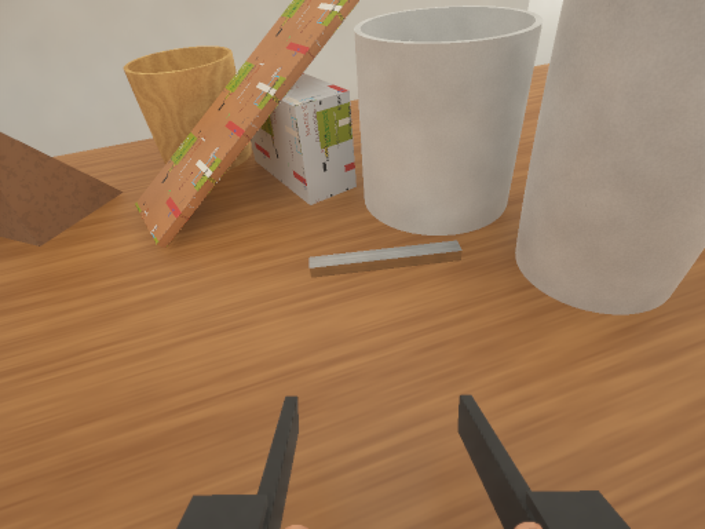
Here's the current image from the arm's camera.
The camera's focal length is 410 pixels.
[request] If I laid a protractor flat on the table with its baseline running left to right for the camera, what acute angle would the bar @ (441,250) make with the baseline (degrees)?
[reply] ~5°.
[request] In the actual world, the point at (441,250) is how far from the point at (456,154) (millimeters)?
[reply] ~45mm.
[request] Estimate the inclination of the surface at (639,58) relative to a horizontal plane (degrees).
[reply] ~90°.
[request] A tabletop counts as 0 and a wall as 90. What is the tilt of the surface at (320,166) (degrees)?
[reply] ~90°.
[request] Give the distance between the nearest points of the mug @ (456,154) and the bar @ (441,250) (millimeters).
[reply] ~13mm.
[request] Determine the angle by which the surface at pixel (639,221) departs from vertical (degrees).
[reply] ~2°.
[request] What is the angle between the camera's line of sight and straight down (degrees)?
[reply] ~50°.
